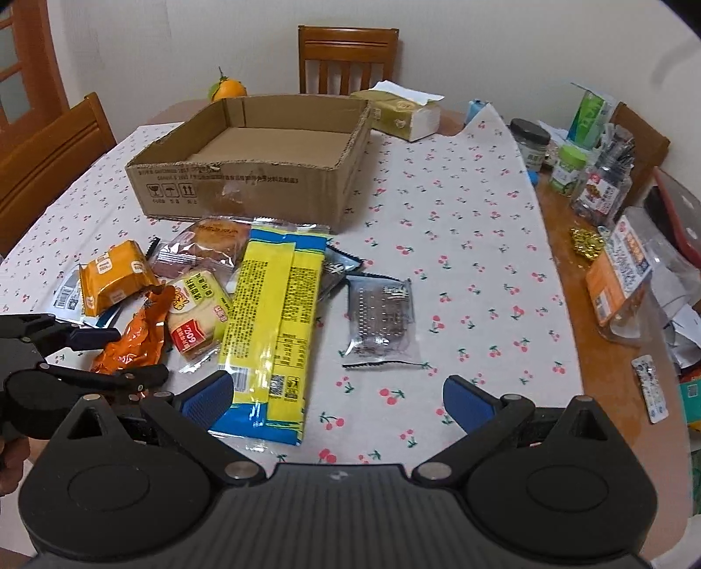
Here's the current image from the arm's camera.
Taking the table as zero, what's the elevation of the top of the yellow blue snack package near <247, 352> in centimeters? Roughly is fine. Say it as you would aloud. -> Four centimetres
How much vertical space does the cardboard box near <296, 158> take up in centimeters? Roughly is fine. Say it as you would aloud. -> Eight centimetres
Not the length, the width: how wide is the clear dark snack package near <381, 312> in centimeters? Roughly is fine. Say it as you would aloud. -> Five centimetres
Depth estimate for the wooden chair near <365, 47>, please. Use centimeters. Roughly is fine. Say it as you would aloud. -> Ninety-seven centimetres
